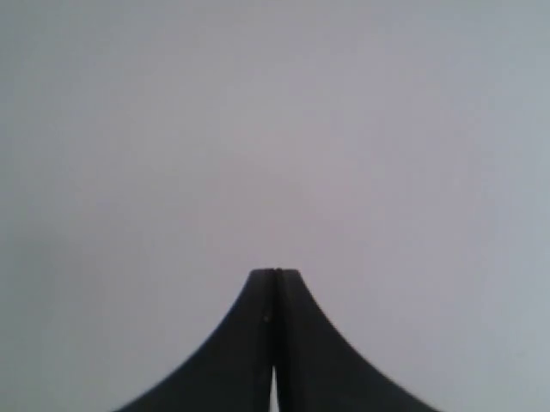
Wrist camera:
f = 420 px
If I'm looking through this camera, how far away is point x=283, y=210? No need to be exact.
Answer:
365 mm.
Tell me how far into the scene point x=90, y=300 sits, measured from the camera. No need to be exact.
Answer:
368 mm.
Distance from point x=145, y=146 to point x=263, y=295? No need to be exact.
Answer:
307 mm.
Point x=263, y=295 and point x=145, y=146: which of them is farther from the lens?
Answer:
Point x=145, y=146.
